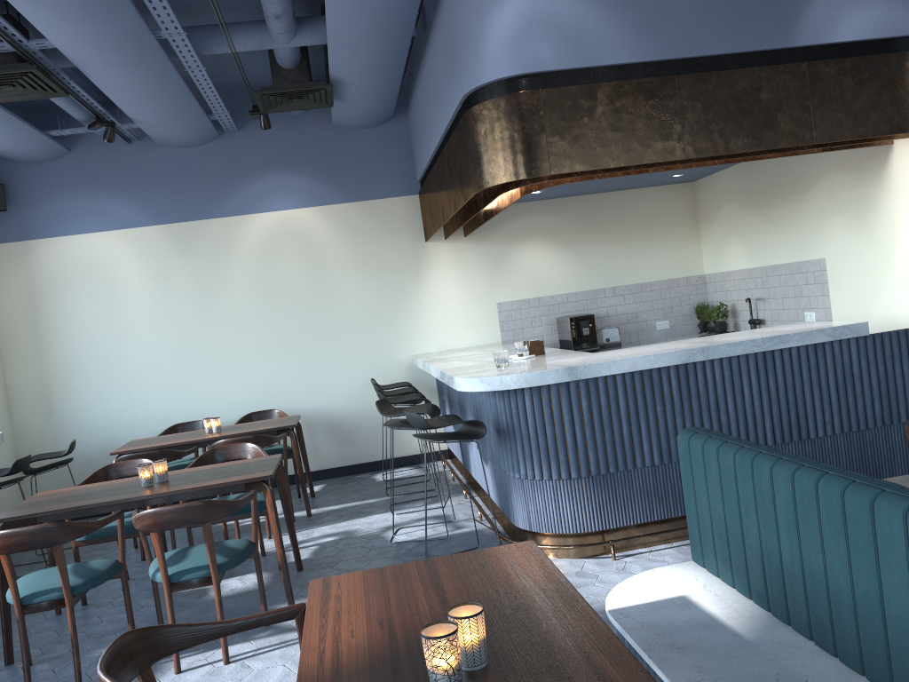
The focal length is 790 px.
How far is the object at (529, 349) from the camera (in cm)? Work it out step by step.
Endpoints: (515, 350), (544, 347)
Real span ≈ 20.2 cm
Apparent span = √((544 - 515)² + (350 - 347)²) = 29 px
Distance = focal length · real span / apparent span = 790 · 20.2 / 29 = 550.3 cm
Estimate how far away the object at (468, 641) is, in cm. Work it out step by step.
Endpoints: (463, 603), (479, 669)
Real span ≈ 14.4 cm
Apparent span = √((479 - 463)² + (669 - 603)²) = 68 px
Distance = focal length · real span / apparent span = 790 · 14.4 / 68 = 167.3 cm
